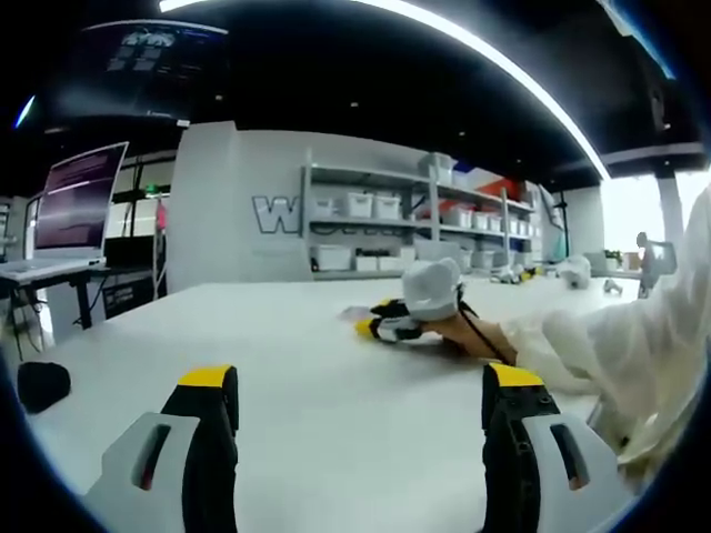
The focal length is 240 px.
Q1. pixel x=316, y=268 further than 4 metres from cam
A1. No.

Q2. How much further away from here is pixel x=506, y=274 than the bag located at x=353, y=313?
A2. 0.57 metres.

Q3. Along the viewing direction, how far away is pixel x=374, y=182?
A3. 2.80 metres.

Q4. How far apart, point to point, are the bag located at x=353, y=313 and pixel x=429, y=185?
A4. 2.80 metres.

